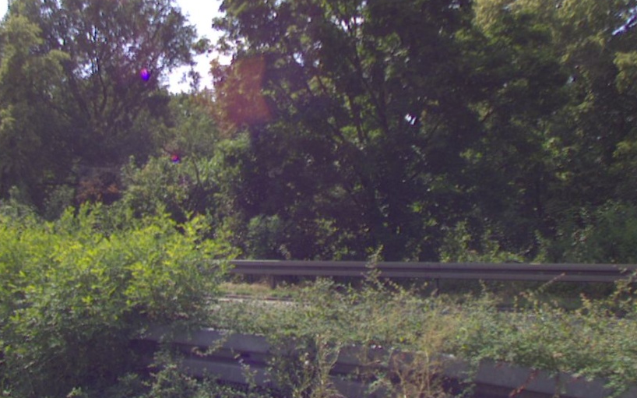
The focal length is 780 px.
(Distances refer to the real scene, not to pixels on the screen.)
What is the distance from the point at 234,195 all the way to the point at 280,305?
16.5 metres

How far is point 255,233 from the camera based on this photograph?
779 inches

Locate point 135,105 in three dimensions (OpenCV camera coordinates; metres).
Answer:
(-11.57, -5.80, 48.50)

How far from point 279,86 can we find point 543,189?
17.5 metres

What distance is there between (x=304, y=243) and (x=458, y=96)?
6.19 m

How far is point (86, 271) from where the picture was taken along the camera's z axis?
4.83 m

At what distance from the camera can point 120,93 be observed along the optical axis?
43.7 m

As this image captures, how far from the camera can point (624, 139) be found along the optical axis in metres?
34.0

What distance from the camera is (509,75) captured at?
17.8m

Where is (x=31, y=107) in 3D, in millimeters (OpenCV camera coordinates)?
(-14750, -4658, 38660)

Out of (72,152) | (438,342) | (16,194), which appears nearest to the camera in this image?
(438,342)

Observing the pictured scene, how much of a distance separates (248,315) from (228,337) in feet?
0.59

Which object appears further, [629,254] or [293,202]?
[293,202]

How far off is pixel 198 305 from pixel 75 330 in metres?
0.80

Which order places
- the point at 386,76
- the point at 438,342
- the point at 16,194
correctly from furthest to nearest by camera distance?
1. the point at 16,194
2. the point at 386,76
3. the point at 438,342

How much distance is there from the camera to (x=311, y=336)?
162 inches

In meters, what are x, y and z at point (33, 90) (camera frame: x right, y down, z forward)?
(-15.62, -5.83, 41.14)

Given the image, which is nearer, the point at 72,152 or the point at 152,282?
the point at 152,282

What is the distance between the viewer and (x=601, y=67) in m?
35.9

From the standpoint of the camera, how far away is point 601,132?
116 ft

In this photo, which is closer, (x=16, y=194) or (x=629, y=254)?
(x=629, y=254)

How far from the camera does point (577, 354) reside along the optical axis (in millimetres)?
3437

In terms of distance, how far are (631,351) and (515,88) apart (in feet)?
50.3
